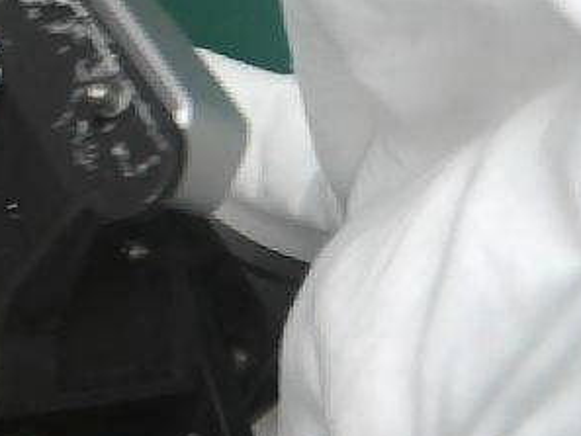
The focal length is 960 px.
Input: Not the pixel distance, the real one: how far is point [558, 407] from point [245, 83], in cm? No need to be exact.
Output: 25 cm
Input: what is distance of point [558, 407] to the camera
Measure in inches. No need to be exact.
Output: 4 in
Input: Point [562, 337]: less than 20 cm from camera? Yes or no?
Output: yes
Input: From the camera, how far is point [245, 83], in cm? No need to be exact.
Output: 35 cm
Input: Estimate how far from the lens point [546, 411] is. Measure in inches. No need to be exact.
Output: 4 in
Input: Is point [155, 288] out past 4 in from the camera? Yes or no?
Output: yes
